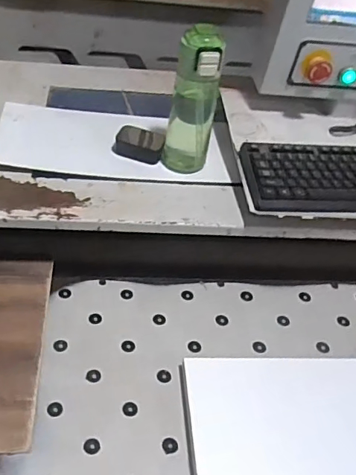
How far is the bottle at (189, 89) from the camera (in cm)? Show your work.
Endpoints: (206, 24), (181, 173)
Real size ≈ 23.8 cm
Size in pixels = sqrt((206 - 181)^2 + (173 - 24)^2) = 151 px
Focal length ≈ 480 px
Depth = focal length * real size / size in pixels = 480 * 23.8 / 151 = 75.7 cm
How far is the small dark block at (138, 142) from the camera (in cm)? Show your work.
Endpoints: (115, 137), (162, 150)
Real size ≈ 8.5 cm
Size in pixels = sqrt((162 - 115)^2 + (150 - 137)^2) = 49 px
Depth = focal length * real size / size in pixels = 480 * 8.5 / 49 = 83.3 cm
